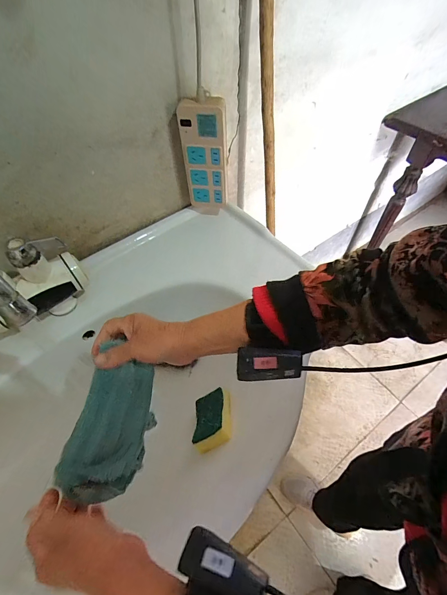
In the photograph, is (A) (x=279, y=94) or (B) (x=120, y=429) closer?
(B) (x=120, y=429)

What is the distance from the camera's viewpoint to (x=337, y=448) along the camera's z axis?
1.09 metres

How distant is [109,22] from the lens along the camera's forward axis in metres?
0.39

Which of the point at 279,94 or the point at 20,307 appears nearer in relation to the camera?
the point at 20,307

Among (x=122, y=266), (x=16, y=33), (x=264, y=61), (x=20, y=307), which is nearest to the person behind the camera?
(x=20, y=307)

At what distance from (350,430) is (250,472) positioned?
89.4 centimetres

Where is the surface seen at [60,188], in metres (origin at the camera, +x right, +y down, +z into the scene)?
(-0.266, -0.178, 0.485)

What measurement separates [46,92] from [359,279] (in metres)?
0.46

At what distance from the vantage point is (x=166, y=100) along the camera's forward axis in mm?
493

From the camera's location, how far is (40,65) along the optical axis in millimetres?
377

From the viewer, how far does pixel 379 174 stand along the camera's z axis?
1.19m

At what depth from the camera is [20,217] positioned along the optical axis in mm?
475

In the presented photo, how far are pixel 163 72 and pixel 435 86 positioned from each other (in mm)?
1069

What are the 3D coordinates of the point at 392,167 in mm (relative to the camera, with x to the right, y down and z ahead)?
(672, -519, 1184)

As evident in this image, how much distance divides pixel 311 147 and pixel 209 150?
0.45m

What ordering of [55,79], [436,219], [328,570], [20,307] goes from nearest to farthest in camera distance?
1. [20,307]
2. [55,79]
3. [328,570]
4. [436,219]

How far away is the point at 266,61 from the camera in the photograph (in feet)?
1.60

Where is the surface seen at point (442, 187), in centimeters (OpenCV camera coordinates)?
(129.5, -65.2, 176.0)

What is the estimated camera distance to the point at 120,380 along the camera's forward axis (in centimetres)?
36.4

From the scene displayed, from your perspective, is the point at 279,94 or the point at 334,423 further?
the point at 334,423

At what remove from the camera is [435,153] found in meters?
1.03

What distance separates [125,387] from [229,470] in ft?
0.63

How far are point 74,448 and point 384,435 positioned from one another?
3.709 feet
